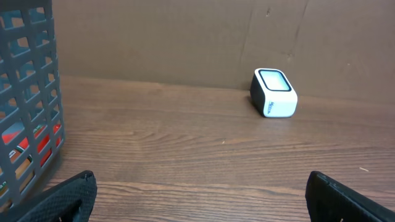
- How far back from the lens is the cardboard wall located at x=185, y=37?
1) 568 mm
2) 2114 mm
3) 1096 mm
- 1) 568 mm
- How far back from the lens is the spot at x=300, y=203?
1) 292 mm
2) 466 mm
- 1) 292 mm
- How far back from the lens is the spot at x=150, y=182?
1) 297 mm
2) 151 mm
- 1) 297 mm
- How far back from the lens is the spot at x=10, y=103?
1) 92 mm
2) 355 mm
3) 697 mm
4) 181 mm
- 4) 181 mm
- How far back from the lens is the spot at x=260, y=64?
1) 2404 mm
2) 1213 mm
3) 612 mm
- 3) 612 mm
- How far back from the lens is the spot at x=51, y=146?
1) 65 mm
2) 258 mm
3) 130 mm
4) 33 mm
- 2) 258 mm
